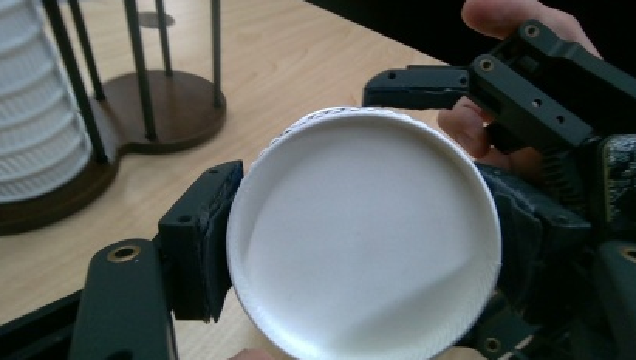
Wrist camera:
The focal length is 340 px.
Input: dist the surface at <198, 218> to the surface at <115, 147> (centimeters)? Digits only.
Output: 20.4
Input: What's the distance to the surface at <197, 53> from the camera position (centimeters)? Digits only.
Output: 37.2
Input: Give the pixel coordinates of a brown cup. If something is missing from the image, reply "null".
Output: null
Input: Point to any cup, then give the depth in centimeters. If something is missing from the image, reply "null".
Output: <362, 241>, 8.2 cm
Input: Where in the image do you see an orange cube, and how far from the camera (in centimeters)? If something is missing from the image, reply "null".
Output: null
